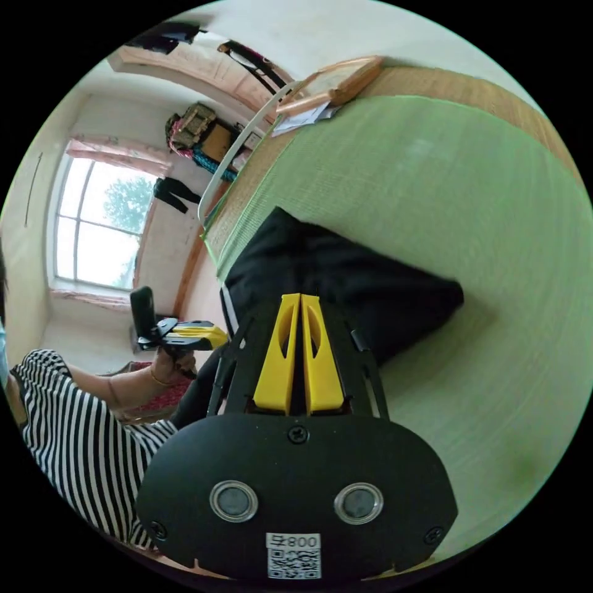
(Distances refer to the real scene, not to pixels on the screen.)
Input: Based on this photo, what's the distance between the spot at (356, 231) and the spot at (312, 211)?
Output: 10.6 centimetres.
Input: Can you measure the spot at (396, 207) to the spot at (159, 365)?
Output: 47.7 centimetres.
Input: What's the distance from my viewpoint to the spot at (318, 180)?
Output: 29.2 centimetres.
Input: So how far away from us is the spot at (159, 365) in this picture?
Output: 25.6 centimetres.
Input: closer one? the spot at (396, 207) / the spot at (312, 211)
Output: The spot at (396, 207).
